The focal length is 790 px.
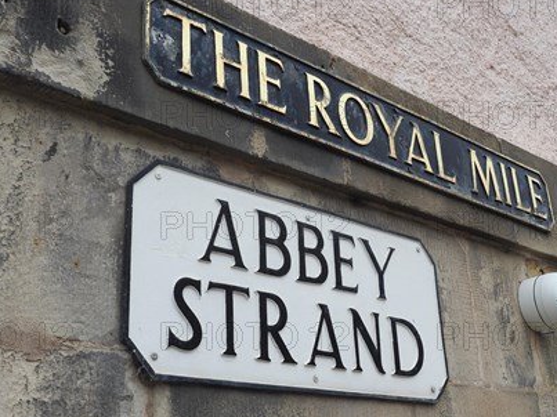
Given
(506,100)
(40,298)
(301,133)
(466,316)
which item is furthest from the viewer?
(506,100)

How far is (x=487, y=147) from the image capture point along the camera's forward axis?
254 centimetres

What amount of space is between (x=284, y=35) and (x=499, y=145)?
975 millimetres

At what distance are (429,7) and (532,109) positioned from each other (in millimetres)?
649

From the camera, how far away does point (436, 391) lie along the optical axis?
6.74 ft

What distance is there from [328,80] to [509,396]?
3.49 feet

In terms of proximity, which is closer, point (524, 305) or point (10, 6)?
point (10, 6)

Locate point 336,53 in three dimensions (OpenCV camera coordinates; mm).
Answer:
(168, -450, 2261)

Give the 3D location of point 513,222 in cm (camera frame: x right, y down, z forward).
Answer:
(77, 5, 255)

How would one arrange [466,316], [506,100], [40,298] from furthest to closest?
[506,100], [466,316], [40,298]

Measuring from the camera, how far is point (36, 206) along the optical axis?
4.71ft

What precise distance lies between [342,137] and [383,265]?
355 millimetres

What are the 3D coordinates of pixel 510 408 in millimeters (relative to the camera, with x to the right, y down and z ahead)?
(674, 579, 2283)

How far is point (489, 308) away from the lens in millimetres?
2380

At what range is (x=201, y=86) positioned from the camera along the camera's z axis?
5.69 feet

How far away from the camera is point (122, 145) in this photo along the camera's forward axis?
1609mm

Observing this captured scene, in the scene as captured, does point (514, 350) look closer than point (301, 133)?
No

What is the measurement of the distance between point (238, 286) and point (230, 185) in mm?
235

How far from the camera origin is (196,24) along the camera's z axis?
5.87 feet

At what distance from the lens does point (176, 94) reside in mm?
1686

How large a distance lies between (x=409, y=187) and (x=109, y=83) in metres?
0.96

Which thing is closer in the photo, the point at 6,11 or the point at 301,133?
the point at 6,11

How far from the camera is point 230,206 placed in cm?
175
